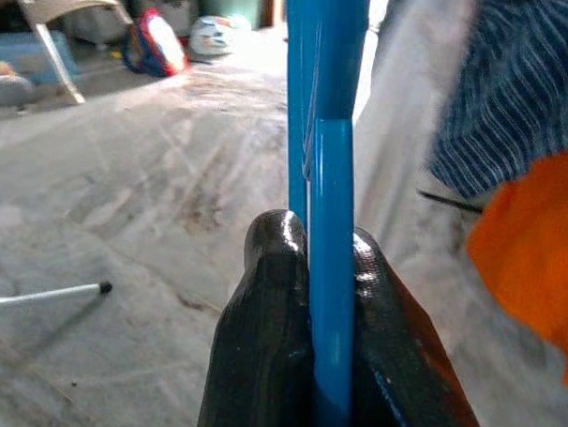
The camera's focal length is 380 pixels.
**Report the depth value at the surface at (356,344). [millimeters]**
58mm.

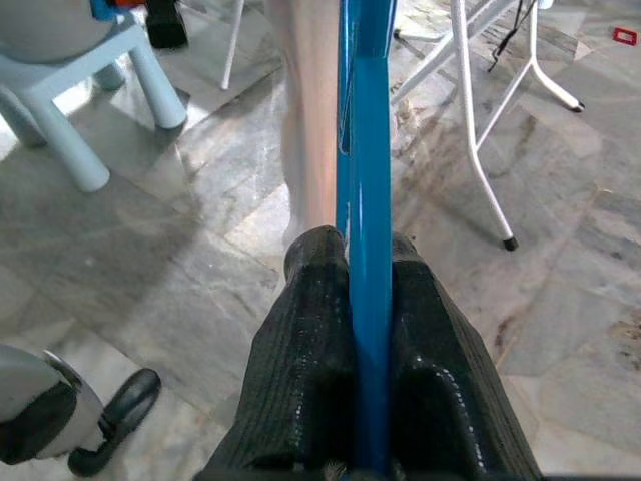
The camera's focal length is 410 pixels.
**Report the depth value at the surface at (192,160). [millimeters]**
1019mm.

